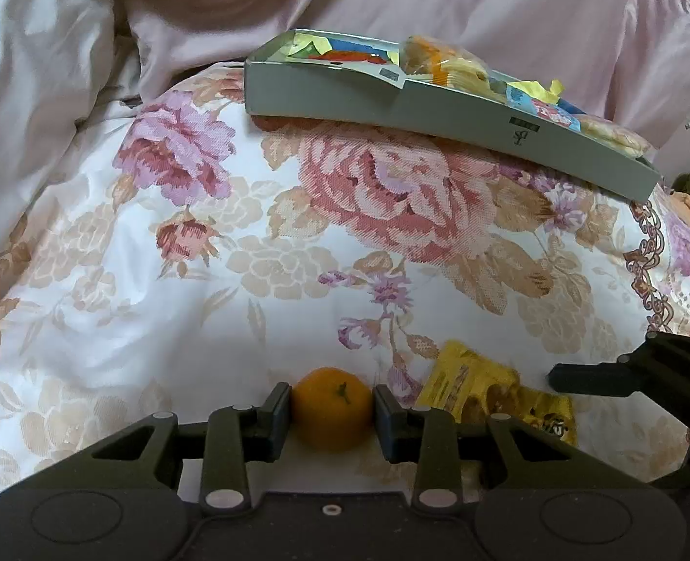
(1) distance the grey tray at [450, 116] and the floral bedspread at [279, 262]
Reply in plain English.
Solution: Measured in 3D, the distance from the grey tray at [450, 116] to the floral bedspread at [279, 262] is 0.143 m.
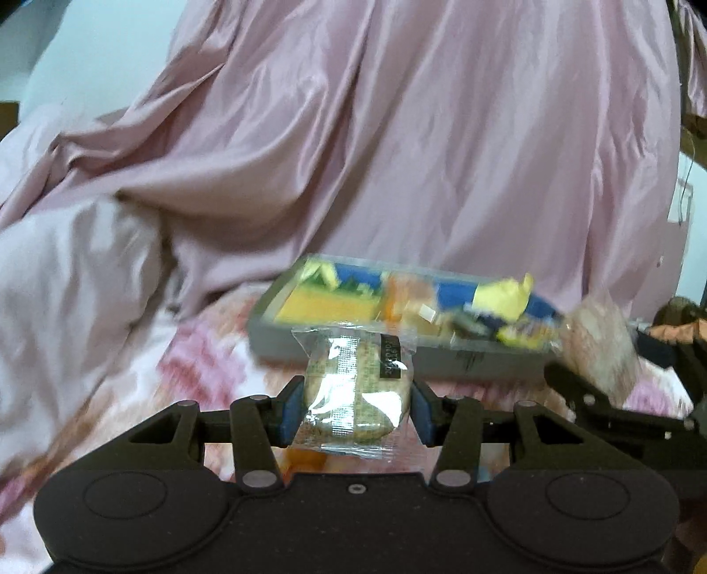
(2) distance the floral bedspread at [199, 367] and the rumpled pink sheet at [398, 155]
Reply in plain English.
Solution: Measured in 3D, the distance from the floral bedspread at [199, 367] to the rumpled pink sheet at [398, 155] is 0.467 m.
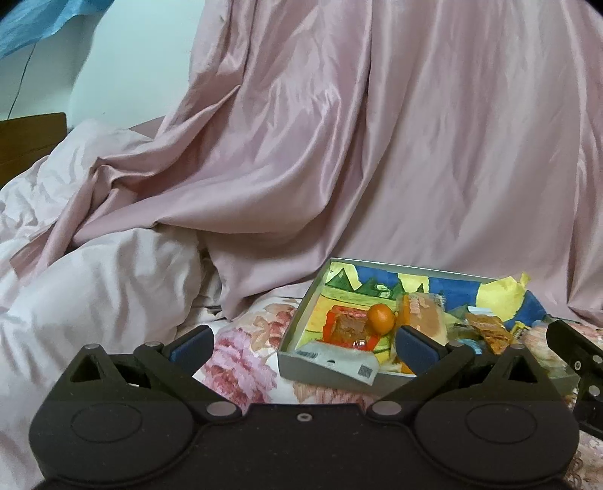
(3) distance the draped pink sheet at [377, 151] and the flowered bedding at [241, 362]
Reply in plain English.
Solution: Measured in 3D, the distance from the draped pink sheet at [377, 151] to the flowered bedding at [241, 362] is 0.353 m.
